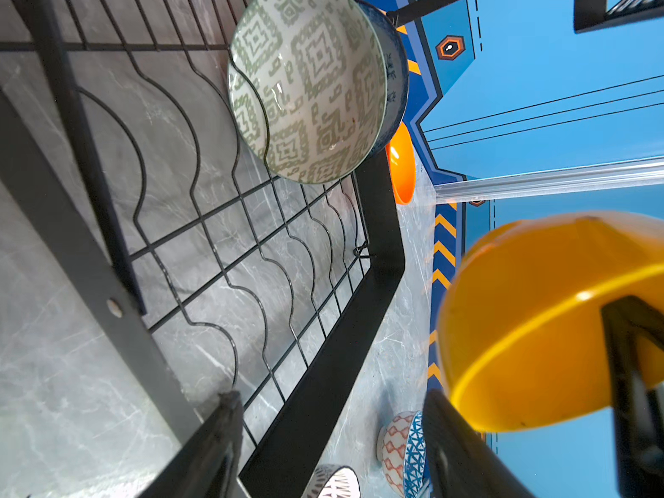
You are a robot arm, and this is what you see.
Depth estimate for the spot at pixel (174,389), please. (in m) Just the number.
0.122

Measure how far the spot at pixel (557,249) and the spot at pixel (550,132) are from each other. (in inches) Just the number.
27.5

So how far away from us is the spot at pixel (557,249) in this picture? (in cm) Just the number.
9.2

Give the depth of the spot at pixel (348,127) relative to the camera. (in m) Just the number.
0.234

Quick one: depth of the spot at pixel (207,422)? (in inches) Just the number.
3.0

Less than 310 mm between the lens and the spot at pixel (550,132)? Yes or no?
No.

